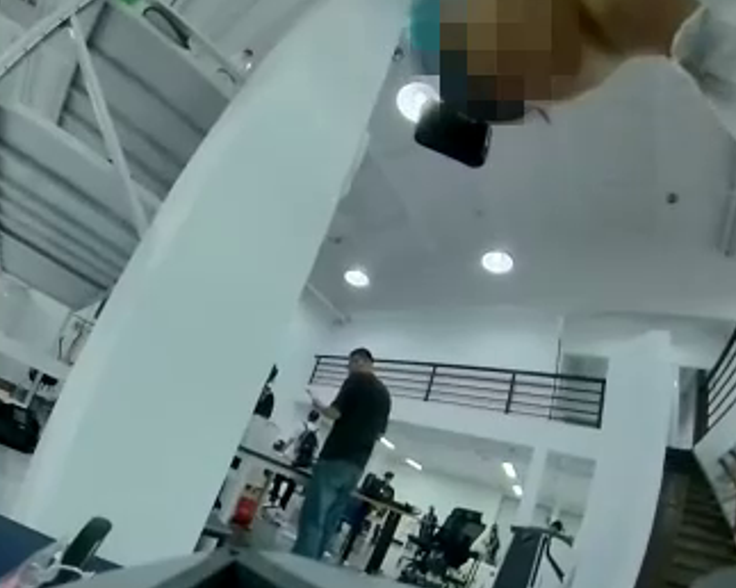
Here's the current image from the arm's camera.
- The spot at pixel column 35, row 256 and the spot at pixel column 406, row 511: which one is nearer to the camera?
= spot at pixel column 35, row 256
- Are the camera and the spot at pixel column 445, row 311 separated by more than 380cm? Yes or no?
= yes
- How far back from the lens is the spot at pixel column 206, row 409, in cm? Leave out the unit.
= 42.2
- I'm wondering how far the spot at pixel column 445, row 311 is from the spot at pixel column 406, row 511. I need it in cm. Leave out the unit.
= 408.4
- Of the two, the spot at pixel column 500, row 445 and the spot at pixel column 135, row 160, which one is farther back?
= spot at pixel column 500, row 445
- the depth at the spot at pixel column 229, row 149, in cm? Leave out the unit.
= 51.8
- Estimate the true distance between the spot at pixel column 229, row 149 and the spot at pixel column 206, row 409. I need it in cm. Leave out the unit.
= 40.7
